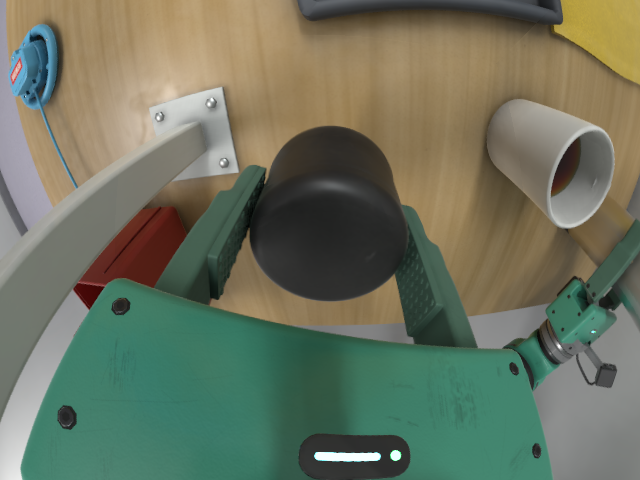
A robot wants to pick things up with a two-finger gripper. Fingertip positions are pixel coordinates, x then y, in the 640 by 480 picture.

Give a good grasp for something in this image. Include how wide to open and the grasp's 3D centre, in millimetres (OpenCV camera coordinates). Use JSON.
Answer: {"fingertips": [[534, 211], [580, 112]], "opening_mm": 90, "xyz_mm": [181, -58, 132]}

